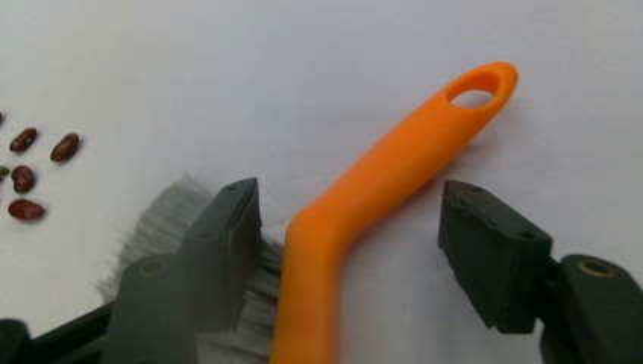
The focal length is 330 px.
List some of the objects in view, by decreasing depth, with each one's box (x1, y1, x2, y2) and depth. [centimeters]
- red bean: [9, 127, 38, 152]; 16.4 cm
- red bean: [50, 133, 80, 162]; 15.7 cm
- red bean: [11, 165, 36, 194]; 14.9 cm
- red bean: [8, 199, 45, 220]; 13.9 cm
- orange brush: [270, 62, 519, 364]; 10.3 cm

